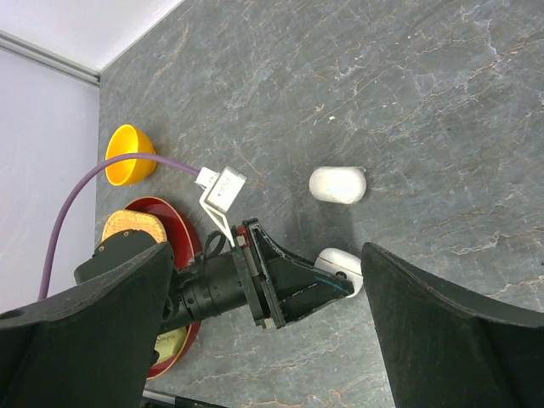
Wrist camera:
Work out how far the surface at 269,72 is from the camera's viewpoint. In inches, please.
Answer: Approx. 18.7 in
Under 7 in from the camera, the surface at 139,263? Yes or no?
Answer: Yes
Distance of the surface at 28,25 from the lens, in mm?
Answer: Approx. 714 mm
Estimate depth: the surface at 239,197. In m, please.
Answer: Approx. 0.482 m
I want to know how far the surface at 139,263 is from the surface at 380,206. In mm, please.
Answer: Approx. 289 mm
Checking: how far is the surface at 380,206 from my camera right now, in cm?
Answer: Approx. 35.4 cm
